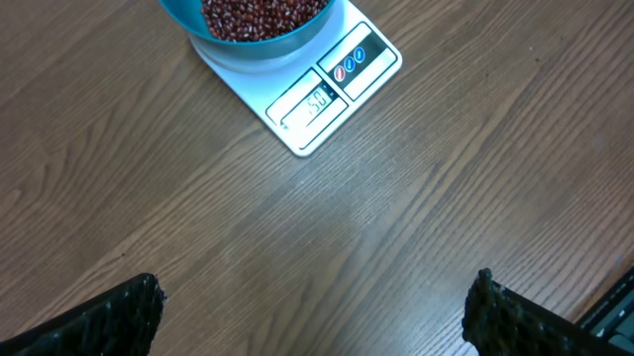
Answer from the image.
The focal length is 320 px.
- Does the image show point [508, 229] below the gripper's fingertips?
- No.
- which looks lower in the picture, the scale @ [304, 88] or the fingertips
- The fingertips are lower in the picture.
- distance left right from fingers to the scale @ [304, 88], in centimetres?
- For the scale @ [304, 88]: 1.4 cm to the left.
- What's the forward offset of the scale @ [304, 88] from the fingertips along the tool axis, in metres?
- Looks like 0.264 m.
